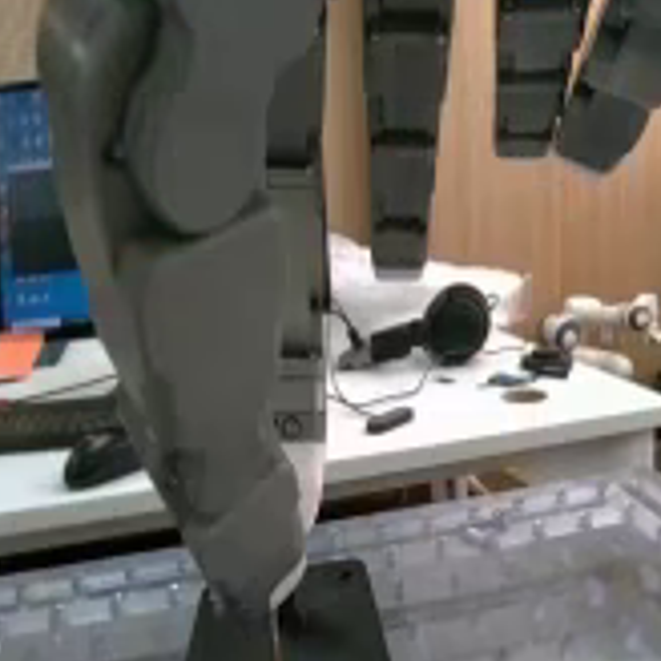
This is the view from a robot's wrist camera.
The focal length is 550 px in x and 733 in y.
1. Let me know the depth of the spot at (66, 300).
About 93.6 cm.
2. Find the real distance, not the image one, between the spot at (554, 340) and the spot at (58, 489).
About 213.7 cm.
3. Estimate how far the spot at (485, 195) lies from the spot at (356, 227) in the physical scene.
About 60.7 cm.
